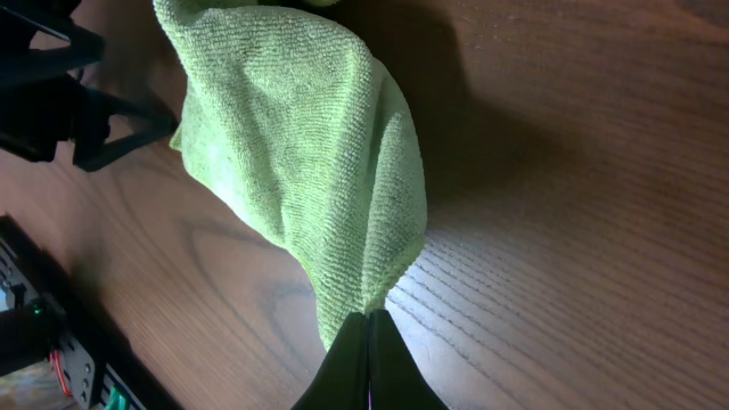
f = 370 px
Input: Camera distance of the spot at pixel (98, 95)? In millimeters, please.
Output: Estimated at 292 mm.
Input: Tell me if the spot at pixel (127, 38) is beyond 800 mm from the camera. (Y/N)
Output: N
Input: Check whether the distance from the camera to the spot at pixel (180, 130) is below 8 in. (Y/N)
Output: N
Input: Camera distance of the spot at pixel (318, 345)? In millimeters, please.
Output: About 245 mm.
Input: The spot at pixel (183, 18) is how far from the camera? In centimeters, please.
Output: Its depth is about 17.4 cm.
